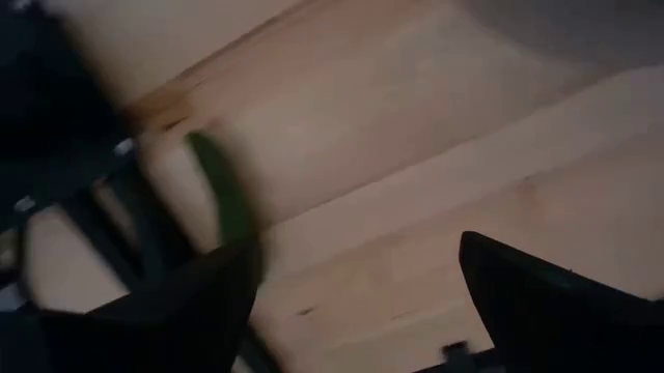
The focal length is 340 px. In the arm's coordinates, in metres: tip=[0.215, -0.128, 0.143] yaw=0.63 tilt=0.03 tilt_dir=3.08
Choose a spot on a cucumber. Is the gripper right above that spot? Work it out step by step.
Cucumber: pixel (224, 197)
Going straight down, the gripper lands at: (353, 148)
Offset right in the picture ≈ -0.104 m
Offset up in the picture ≈ -0.039 m
Picture right, in the arm's axes = (cos(yaw), sin(yaw)) = (cos(0.63), sin(0.63)) = (0.808, 0.589)
Picture up, in the arm's axes = (-sin(yaw), cos(yaw)) = (-0.589, 0.808)
Move = offset right × picture right + offset up × picture up = -0.104 × (0.808, 0.589) + (-0.039) × (-0.589, 0.808) = (-0.061, -0.093) m
New position = tip + move = (0.215, -0.128) + (-0.061, -0.093) = (0.154, -0.221) m
Length of the move = √((-0.061)² + (-0.093)²) = 0.111 m
Lined up (within 0.02 m)? 0.111 ≥ 0.02, so no
